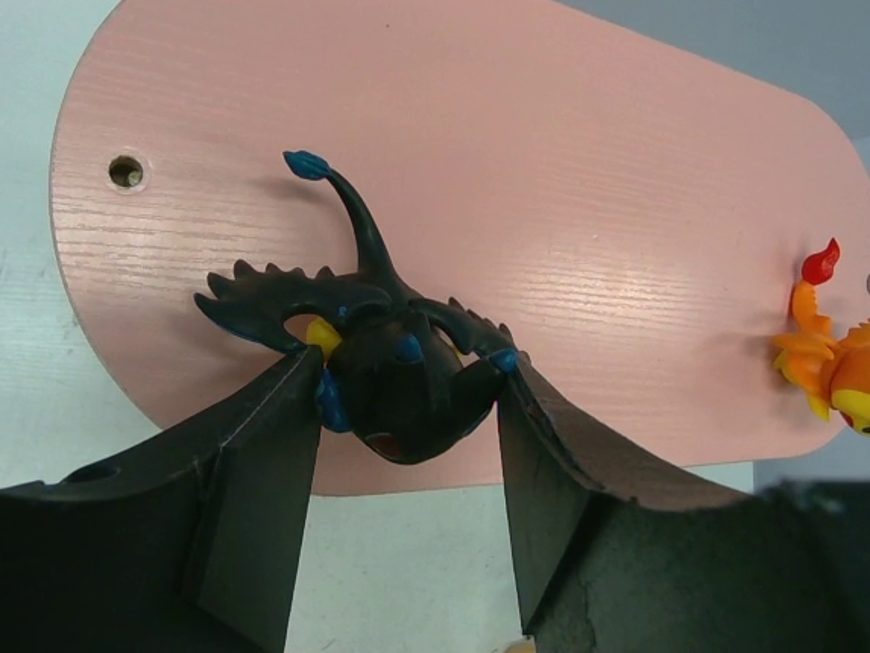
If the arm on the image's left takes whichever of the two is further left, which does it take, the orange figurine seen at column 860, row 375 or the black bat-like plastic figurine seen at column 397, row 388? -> the black bat-like plastic figurine
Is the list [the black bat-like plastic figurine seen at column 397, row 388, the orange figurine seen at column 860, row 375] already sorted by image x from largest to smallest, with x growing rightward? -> no
